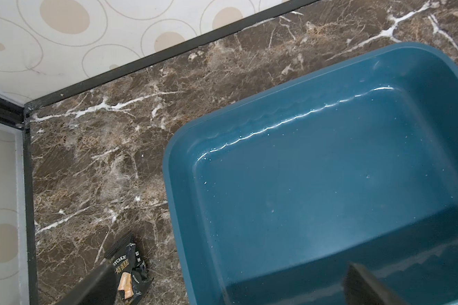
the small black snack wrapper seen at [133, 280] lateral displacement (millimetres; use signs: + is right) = -123
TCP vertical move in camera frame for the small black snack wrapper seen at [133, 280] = down
